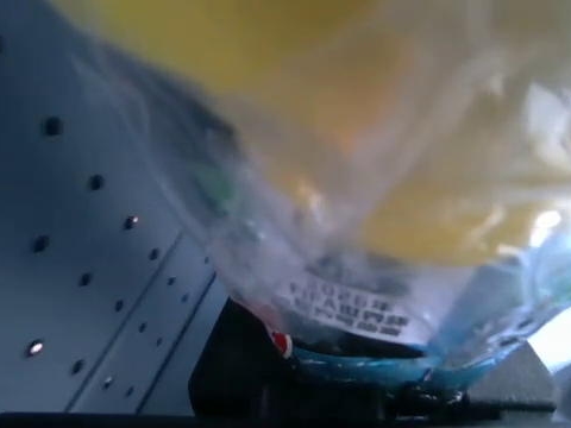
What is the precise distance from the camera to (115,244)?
0.14 m

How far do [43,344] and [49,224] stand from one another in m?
0.04

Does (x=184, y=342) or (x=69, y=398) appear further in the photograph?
(x=184, y=342)

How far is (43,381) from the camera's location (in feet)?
0.41

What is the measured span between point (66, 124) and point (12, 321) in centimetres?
5.5

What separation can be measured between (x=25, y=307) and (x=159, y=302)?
7.5 centimetres

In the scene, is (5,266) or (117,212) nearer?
(5,266)

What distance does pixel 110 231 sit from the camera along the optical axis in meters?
0.14

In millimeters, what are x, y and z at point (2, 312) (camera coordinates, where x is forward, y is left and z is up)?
(107, 73, -26)

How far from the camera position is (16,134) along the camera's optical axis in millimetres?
96

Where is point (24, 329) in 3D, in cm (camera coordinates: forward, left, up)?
(11.5, 7.3, -3.3)

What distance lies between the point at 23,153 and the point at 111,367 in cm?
9.7

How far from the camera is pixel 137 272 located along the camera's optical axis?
0.16 m

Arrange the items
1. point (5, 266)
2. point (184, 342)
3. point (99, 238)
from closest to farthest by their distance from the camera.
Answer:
point (5, 266), point (99, 238), point (184, 342)

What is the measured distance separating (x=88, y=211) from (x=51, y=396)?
63 mm

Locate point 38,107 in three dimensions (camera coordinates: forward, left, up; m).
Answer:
(0.100, 0.060, 0.026)

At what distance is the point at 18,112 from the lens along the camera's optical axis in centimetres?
9.5

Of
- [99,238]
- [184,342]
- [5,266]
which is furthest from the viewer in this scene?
[184,342]

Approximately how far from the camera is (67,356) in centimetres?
13.4

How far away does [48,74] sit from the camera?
0.10 m

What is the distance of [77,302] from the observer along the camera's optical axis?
132mm
